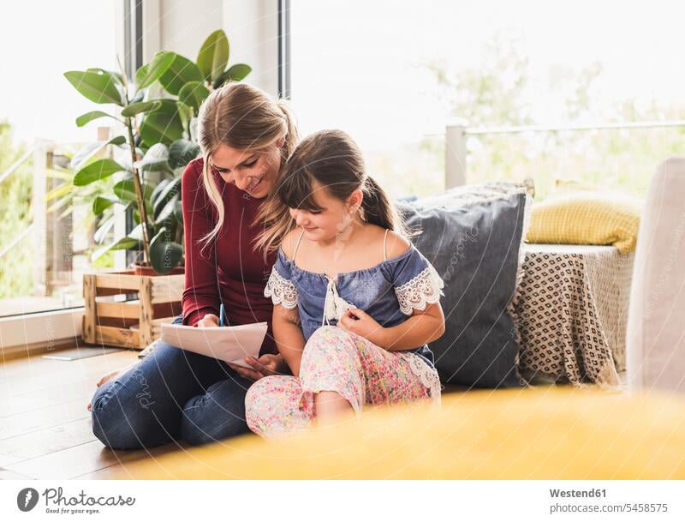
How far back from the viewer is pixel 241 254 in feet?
3.85

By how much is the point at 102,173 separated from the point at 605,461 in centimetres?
141

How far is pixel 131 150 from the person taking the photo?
6.22ft

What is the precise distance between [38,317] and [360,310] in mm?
968

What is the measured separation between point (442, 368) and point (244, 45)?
100cm

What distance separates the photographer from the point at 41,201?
1.81 m

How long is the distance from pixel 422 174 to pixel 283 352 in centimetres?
51

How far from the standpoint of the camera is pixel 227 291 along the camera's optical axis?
1.20 metres

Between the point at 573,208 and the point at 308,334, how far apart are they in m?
0.94

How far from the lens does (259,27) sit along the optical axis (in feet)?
4.90

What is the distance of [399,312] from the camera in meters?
1.04

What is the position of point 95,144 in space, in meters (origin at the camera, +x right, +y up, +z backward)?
(-0.61, 0.29, -1.86)

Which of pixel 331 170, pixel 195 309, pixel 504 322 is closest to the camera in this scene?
pixel 331 170

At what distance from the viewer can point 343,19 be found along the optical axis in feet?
3.65

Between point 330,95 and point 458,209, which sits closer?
point 330,95

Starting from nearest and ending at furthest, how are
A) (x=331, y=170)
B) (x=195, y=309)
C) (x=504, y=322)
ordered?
(x=331, y=170), (x=195, y=309), (x=504, y=322)

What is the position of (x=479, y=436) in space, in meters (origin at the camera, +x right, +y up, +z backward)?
(0.18, -0.24, -1.01)

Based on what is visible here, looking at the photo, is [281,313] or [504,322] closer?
[281,313]

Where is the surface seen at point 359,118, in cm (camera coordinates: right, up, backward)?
(2, 20, -107)

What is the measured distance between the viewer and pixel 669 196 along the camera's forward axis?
2.77 feet

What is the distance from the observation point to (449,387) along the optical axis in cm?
147

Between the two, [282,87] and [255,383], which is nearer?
[255,383]

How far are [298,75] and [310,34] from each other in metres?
0.07
